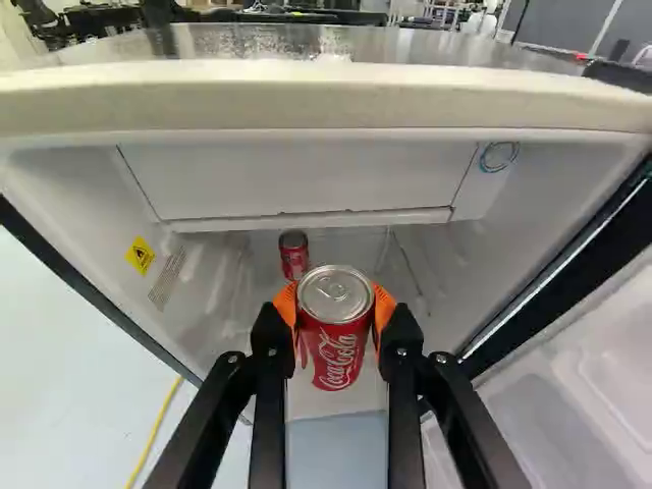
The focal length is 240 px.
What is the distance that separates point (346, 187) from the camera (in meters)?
0.257

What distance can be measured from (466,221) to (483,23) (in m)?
2.634

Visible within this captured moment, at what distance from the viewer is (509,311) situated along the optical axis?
298 millimetres

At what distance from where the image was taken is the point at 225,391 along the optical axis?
0.351ft

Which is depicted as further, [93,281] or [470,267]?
[470,267]

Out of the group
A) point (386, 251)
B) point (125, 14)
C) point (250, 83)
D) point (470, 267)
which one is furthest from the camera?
point (125, 14)

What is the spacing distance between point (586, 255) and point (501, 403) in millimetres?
174

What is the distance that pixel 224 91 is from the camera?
0.113 meters

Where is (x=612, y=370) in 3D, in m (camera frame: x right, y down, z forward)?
(0.206, 0.086, 0.174)

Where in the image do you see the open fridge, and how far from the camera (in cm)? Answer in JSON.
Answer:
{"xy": [307, 99], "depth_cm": 12.0}

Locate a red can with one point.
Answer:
(336, 345)

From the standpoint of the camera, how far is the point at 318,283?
161 mm

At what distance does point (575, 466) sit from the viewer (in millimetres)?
199

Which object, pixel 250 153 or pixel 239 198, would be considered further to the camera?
pixel 239 198

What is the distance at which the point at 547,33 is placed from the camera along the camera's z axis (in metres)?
2.079

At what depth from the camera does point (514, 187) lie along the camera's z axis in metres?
0.264

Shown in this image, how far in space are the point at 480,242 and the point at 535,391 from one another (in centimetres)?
17.8

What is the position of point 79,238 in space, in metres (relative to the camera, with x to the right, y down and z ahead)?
(-0.194, -0.013, 0.178)

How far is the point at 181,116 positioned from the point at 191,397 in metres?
0.833
